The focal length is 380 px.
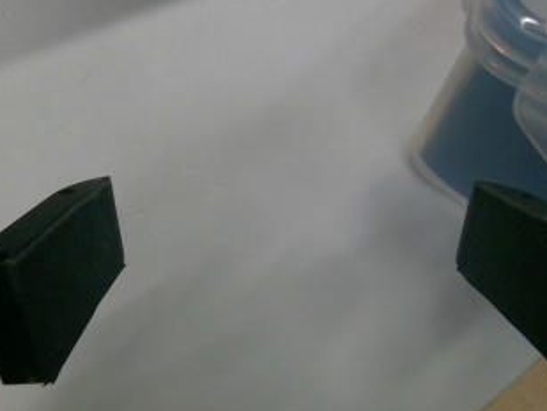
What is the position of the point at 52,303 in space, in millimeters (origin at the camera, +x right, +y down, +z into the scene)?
(-40, 18, 68)

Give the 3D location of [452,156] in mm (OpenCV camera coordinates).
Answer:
(62, -17, 136)

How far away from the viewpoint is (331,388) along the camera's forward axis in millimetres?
109

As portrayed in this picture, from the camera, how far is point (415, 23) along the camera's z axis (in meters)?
0.19

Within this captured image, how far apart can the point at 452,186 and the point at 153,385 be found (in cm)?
12.1

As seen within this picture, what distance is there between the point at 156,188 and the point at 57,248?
6.8 centimetres

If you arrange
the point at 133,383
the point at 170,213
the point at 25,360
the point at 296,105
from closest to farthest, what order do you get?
the point at 25,360
the point at 133,383
the point at 170,213
the point at 296,105

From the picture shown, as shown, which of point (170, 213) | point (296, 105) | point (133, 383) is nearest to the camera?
point (133, 383)

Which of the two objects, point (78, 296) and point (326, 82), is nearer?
point (78, 296)

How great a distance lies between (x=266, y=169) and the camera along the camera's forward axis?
0.470 feet

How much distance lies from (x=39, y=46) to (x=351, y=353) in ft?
0.59

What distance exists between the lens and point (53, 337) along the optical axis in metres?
0.07

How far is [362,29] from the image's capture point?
0.603 ft

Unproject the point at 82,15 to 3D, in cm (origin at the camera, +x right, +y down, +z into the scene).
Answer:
(-9.2, -9.1, 17.9)

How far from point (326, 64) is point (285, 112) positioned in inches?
1.34

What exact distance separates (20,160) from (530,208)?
160 mm

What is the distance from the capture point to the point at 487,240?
0.290ft

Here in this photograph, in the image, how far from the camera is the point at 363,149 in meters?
0.15

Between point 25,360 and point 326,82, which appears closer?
point 25,360

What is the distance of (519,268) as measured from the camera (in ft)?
0.26

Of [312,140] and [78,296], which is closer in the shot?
[78,296]

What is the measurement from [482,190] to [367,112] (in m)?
0.08

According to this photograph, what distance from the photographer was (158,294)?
0.391 feet
